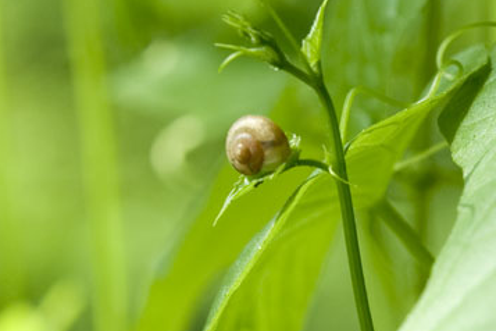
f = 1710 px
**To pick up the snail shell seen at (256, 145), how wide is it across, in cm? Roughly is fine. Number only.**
1

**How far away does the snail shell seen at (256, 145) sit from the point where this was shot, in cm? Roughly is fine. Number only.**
29

